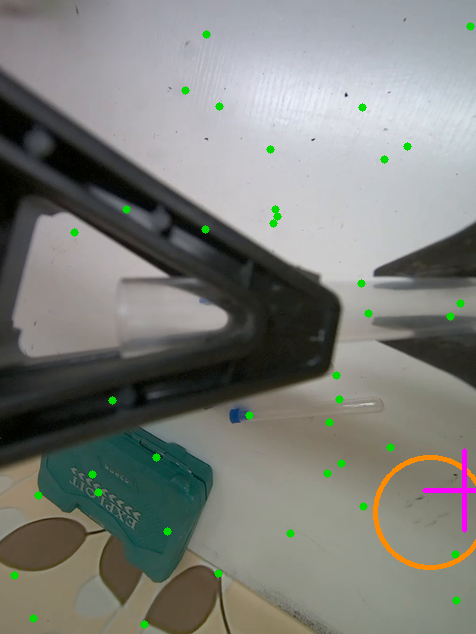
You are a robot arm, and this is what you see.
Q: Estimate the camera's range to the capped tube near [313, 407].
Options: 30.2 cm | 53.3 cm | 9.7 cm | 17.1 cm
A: 30.2 cm
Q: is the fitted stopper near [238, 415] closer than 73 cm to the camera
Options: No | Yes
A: Yes
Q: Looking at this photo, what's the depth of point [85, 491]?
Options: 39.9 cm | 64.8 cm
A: 39.9 cm
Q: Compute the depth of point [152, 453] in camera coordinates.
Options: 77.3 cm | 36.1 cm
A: 36.1 cm
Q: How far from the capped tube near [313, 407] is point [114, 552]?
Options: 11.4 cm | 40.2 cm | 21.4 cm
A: 40.2 cm
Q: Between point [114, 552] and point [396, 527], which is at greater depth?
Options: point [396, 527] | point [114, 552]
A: point [114, 552]
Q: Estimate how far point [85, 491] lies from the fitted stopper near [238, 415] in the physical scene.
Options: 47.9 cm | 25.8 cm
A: 25.8 cm
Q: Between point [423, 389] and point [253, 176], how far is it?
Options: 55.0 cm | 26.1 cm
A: 26.1 cm
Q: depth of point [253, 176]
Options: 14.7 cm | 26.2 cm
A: 26.2 cm
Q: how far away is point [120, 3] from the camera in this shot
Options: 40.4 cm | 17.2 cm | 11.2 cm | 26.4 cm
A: 26.4 cm
